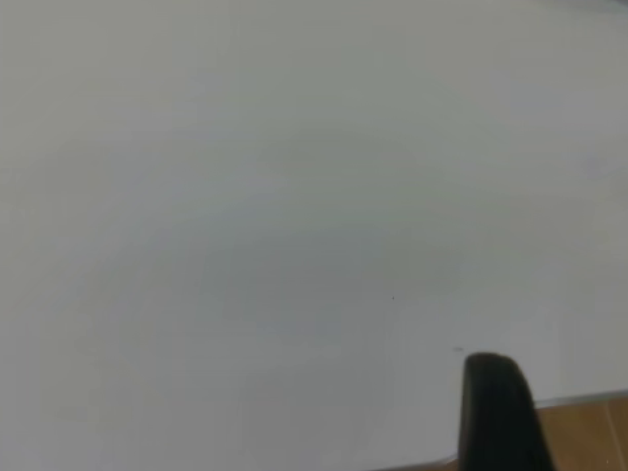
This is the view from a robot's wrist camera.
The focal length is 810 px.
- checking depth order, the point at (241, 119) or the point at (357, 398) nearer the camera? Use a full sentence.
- Between the point at (241, 119) and the point at (357, 398), the one closer to the camera is the point at (357, 398).
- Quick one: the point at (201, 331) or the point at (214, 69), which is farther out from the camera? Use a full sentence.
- Between the point at (201, 331) and the point at (214, 69), the one that lies farther from the camera is the point at (214, 69).
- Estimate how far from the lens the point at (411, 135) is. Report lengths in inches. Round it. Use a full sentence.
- In camera coordinates, the point at (411, 135) has a depth of 21 inches.
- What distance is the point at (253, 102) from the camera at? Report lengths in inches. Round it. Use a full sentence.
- The picture puts the point at (253, 102) at a depth of 21 inches.
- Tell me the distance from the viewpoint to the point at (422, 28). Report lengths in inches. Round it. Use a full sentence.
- The distance from the camera to the point at (422, 28) is 22 inches.
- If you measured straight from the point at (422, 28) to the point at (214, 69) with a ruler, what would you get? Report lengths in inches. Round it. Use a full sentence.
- Taking depth into account, the point at (422, 28) and the point at (214, 69) are 6 inches apart.
